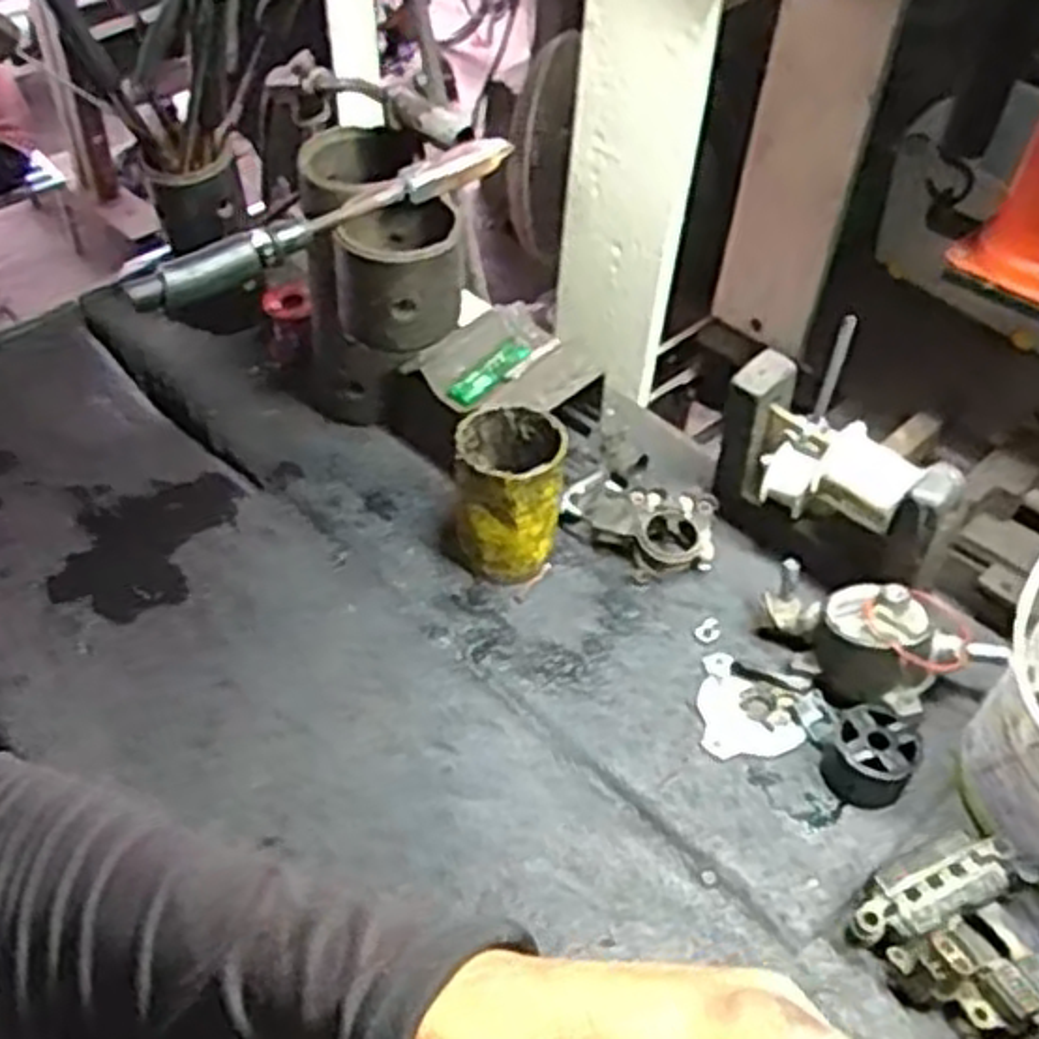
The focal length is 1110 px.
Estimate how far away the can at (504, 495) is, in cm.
81.0
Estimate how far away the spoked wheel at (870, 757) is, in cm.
69.1
